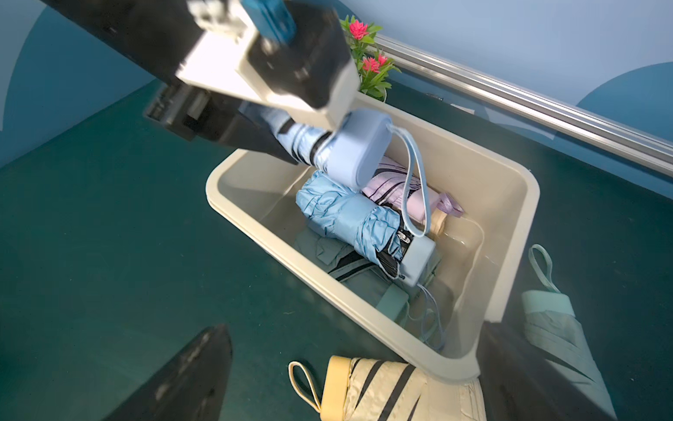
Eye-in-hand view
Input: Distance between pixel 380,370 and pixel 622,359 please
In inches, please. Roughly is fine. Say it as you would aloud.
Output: eleven inches
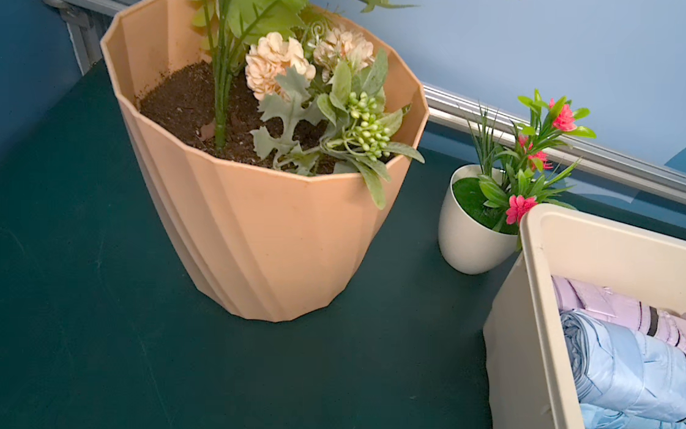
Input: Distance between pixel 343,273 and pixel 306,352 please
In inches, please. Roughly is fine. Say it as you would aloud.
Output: three inches
